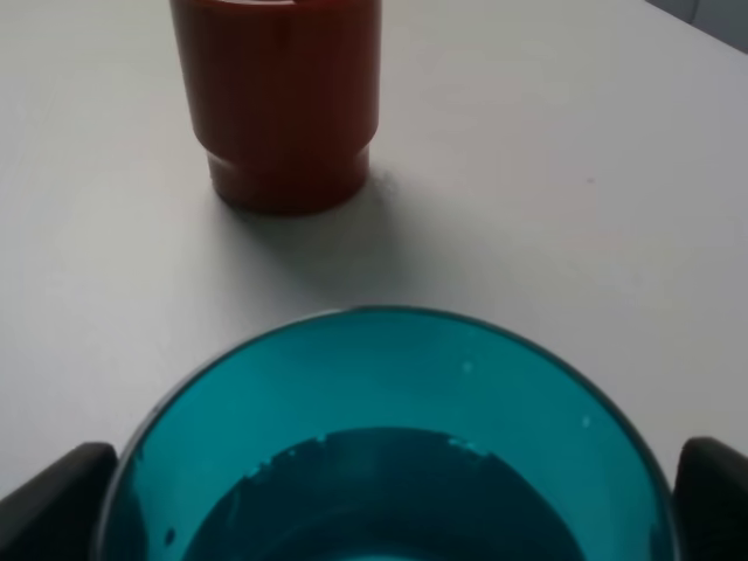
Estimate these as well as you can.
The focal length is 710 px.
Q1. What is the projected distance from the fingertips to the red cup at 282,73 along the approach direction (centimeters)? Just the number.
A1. 14.9

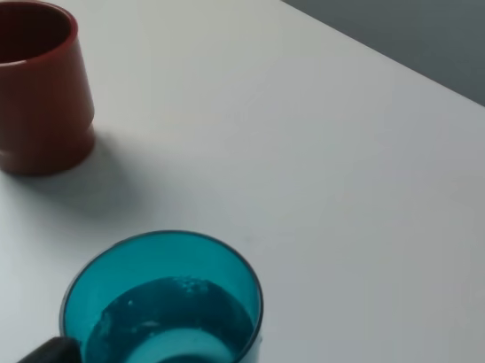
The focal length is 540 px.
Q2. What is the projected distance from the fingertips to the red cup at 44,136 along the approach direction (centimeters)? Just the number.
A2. 22.9

